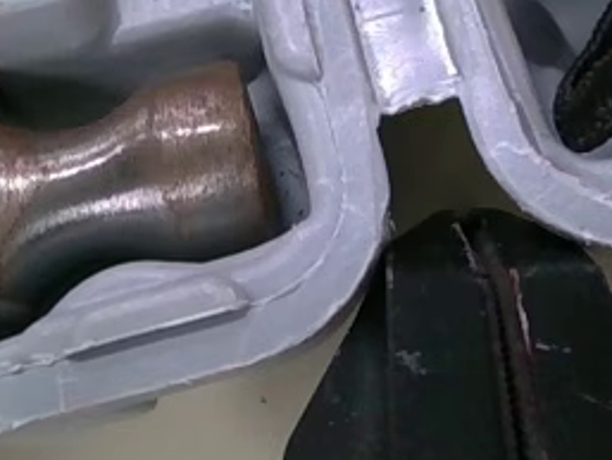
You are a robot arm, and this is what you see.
Question: Depth of the surface at column 177, row 325 from the viewer? In meters, please.
Answer: 0.083 meters

Question: Depth of the surface at column 213, row 70 from the viewer? In meters, please.
Answer: 0.092 meters

Question: Depth of the surface at column 339, row 137 from the viewer? In meters, please.
Answer: 0.085 meters

Question: Depth of the surface at column 175, row 332 from the viewer? In meters, please.
Answer: 0.083 meters

Question: Depth of the surface at column 234, row 337 from the viewer? In meters, please.
Answer: 0.082 meters

Question: Depth of the surface at column 3, row 125 from the viewer? In meters, please.
Answer: 0.098 meters

Question: What's the as-the-crow-flies distance from the surface at column 234, row 337 to the surface at column 213, row 70? In meters, please.
Answer: 0.027 meters

